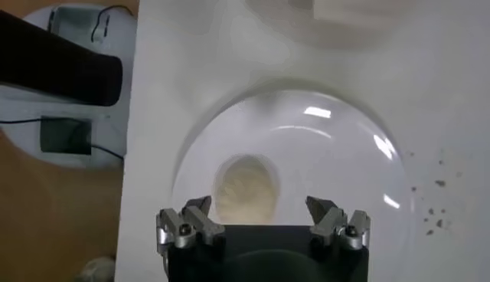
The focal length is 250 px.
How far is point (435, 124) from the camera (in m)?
0.354
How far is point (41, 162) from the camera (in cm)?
102.6
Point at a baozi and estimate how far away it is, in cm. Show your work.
Pixel: (246, 185)
Edge pixels: (217, 190), (277, 190)
Apparent size = 277 − 217 = 60 px
Physical size ≈ 8.1 cm
Depth = focal length × physical size / apparent size = 250 × 8.1 / 60 = 33.8 cm
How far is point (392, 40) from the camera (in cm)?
35.9
